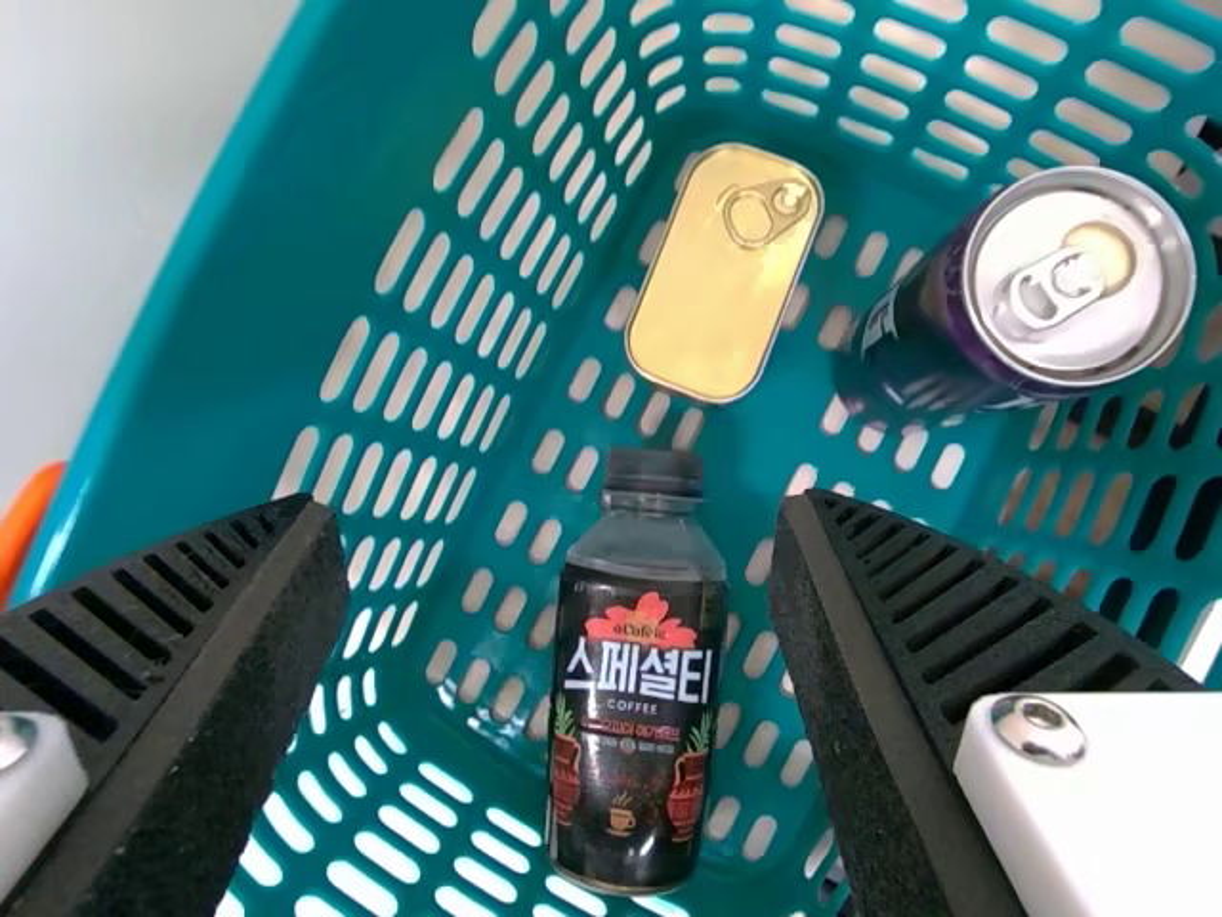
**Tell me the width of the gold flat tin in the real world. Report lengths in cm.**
5.6

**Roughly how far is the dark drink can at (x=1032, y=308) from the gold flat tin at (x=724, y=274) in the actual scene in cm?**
12.9

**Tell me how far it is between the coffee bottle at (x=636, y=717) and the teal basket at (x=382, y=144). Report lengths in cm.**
20.1

